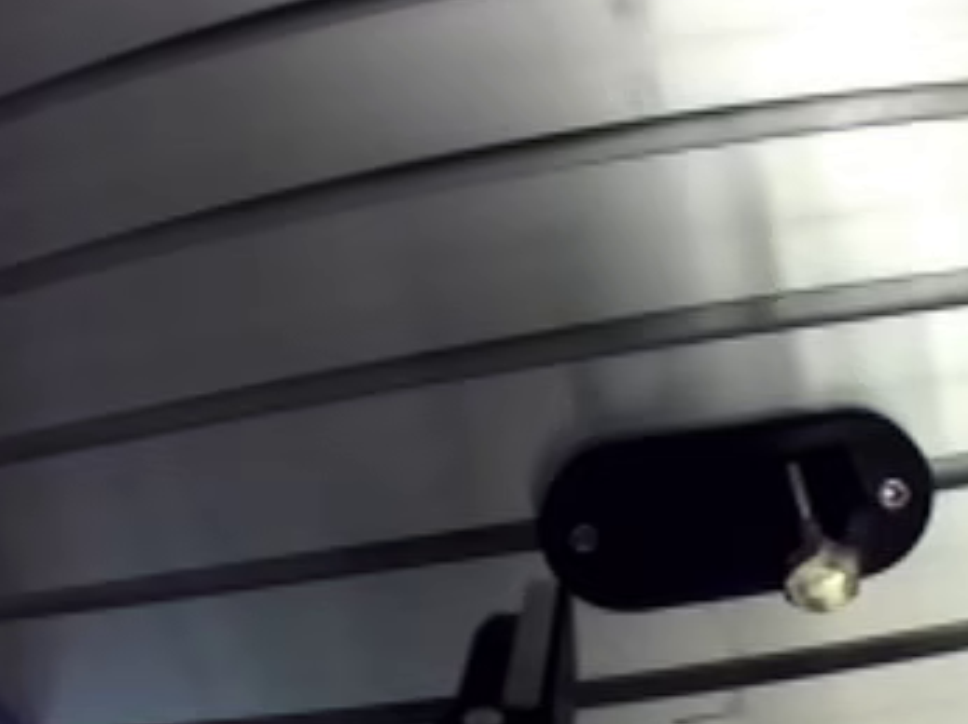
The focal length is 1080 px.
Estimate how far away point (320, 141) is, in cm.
26.0
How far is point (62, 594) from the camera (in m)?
0.30
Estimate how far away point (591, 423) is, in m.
0.28
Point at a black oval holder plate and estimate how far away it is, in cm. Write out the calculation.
Position in the image: (672, 529)
Opposite edges: (538, 537), (932, 484)
Size in pixels = sqrt((932 - 538)^2 + (537 - 484)^2) = 398 px
True size ≈ 10.4 cm
Distance = focal length * true size / size in pixels = 1080 * 10.4 / 398 = 28.2 cm
